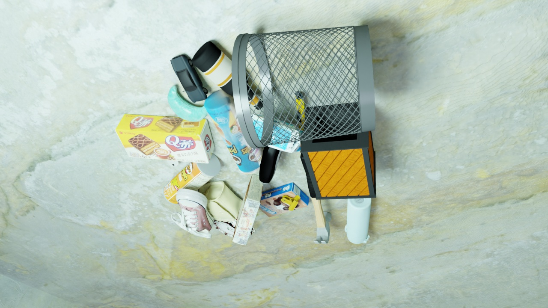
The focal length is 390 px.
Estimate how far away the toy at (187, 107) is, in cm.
94.2
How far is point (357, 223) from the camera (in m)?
1.133
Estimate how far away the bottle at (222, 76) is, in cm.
84.5
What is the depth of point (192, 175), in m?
1.100
